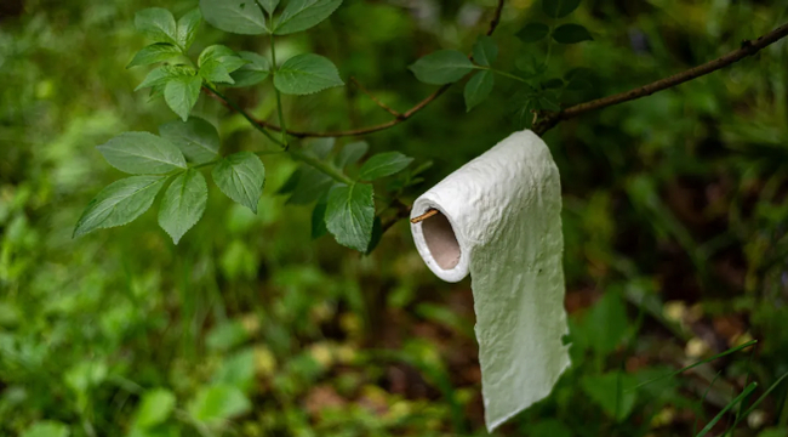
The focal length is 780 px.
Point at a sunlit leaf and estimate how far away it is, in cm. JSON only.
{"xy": [119, 203], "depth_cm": 54.2}
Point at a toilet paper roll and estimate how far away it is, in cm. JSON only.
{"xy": [503, 266], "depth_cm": 57.8}
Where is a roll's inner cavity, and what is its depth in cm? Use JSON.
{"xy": [441, 240], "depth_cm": 56.4}
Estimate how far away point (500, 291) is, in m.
0.58
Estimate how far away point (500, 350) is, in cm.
60.7
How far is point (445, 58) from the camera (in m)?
0.64
